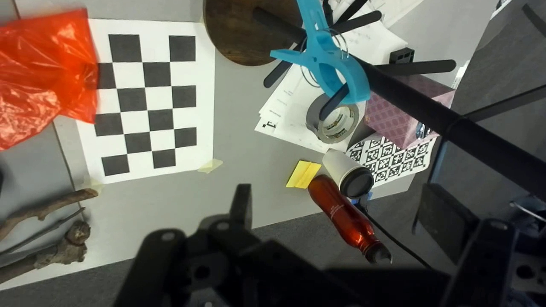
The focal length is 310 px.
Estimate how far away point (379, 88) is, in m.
0.273
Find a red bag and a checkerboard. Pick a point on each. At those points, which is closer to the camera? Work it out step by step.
Red bag: at (48, 58), depth ≈ 40.0 cm
Checkerboard: at (146, 140), depth ≈ 53.9 cm
Compare the depths: 40.0 < 53.9
Closer to the camera: red bag
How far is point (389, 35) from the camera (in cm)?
63.2
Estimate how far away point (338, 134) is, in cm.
67.9
